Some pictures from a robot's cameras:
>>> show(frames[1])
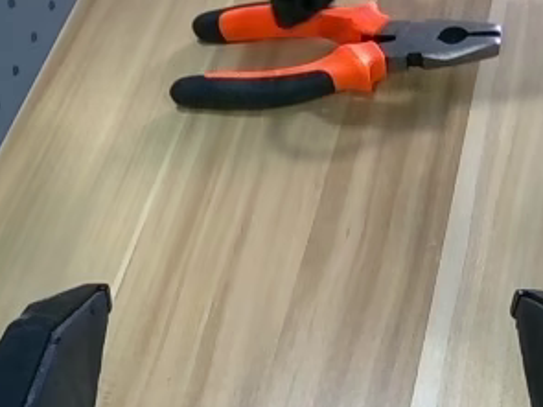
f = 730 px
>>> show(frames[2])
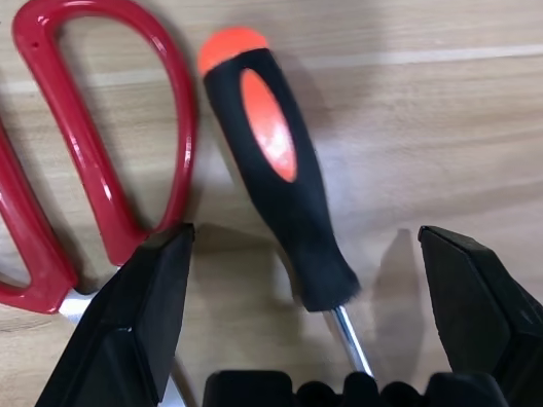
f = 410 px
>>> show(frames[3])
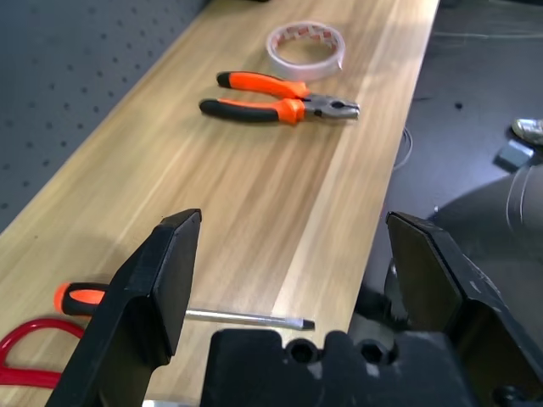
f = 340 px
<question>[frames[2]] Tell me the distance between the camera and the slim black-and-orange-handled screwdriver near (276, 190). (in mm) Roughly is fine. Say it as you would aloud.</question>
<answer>one hundred fifteen millimetres</answer>
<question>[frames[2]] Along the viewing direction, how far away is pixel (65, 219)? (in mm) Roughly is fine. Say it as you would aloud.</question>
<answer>one hundred twenty-eight millimetres</answer>
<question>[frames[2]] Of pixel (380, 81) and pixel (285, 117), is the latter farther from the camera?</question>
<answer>no</answer>
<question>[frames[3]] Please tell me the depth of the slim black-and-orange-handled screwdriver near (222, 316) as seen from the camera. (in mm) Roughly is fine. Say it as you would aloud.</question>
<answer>two hundred thirty-four millimetres</answer>
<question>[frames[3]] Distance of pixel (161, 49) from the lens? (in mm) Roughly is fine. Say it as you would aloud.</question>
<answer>three hundred ninety-two millimetres</answer>
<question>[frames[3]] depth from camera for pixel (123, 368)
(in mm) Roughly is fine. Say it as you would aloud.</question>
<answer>seventy-five millimetres</answer>
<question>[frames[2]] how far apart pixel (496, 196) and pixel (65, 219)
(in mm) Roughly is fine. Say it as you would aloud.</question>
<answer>one hundred forty-three millimetres</answer>
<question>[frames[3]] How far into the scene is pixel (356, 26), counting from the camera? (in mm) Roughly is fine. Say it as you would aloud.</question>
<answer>four hundred fourteen millimetres</answer>
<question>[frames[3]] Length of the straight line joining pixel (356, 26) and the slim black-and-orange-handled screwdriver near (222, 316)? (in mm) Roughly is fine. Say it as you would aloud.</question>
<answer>three hundred seventy-eight millimetres</answer>
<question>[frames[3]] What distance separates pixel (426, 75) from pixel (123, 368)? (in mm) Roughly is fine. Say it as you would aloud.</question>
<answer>one thousand four hundred twenty-nine millimetres</answer>
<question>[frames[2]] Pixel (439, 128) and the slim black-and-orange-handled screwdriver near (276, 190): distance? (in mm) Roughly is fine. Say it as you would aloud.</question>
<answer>sixty-four millimetres</answer>
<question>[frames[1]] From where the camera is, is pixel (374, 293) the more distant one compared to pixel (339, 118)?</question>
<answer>no</answer>
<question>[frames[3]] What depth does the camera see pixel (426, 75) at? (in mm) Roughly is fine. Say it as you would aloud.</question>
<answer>one thousand two hundred forty-seven millimetres</answer>
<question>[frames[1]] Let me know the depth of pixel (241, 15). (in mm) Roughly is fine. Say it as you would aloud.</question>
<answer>three hundred seventy-eight millimetres</answer>
